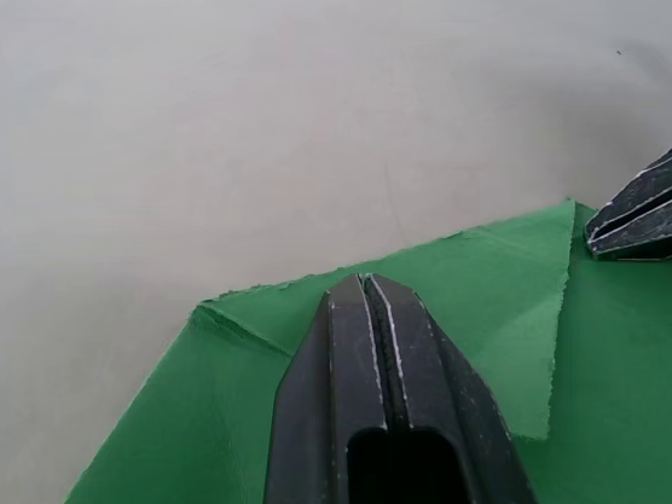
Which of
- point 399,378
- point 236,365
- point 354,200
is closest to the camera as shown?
point 399,378

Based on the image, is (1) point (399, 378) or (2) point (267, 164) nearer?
(1) point (399, 378)

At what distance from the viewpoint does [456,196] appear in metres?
0.135

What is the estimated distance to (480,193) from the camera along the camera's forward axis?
135 millimetres

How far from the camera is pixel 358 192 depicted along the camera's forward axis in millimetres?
137

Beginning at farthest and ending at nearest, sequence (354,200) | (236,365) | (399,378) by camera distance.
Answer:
(354,200)
(236,365)
(399,378)

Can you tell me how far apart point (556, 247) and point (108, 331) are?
4.17 inches

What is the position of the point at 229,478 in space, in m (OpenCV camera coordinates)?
(-0.018, 0.037, 0.077)

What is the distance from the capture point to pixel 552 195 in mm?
136

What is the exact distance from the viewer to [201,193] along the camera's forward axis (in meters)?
0.133

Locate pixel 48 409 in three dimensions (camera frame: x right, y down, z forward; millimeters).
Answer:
(-57, 31, 92)

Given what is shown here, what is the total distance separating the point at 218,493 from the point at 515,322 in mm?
67

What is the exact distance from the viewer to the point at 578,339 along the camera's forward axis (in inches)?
3.96

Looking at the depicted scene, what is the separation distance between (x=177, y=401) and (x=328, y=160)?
0.085 m

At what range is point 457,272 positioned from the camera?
0.111m

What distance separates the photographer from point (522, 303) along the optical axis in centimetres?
10.4

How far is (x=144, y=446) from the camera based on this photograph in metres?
0.081

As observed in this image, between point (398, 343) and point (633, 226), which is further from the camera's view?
point (633, 226)

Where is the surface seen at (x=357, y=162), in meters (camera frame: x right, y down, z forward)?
(0.006, -0.027, 0.144)

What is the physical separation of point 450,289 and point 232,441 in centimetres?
5.7

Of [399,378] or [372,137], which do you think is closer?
[399,378]

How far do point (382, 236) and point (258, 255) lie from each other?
1.27 inches

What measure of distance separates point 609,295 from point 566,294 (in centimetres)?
1.0
